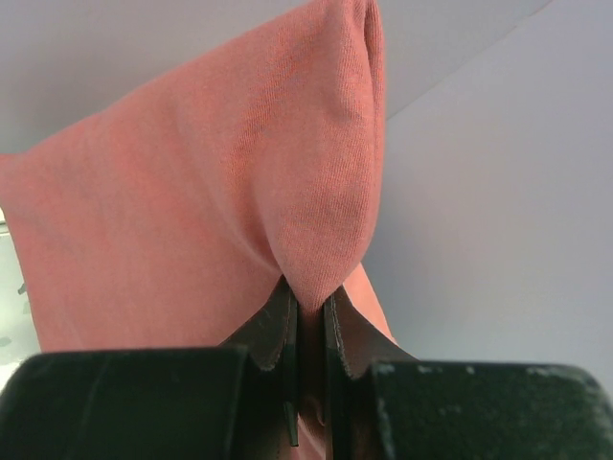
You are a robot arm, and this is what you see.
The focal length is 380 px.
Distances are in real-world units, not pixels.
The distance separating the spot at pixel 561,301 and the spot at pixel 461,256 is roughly 10 cm.
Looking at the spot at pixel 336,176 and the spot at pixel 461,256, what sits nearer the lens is the spot at pixel 336,176.
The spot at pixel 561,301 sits 32 cm from the camera.
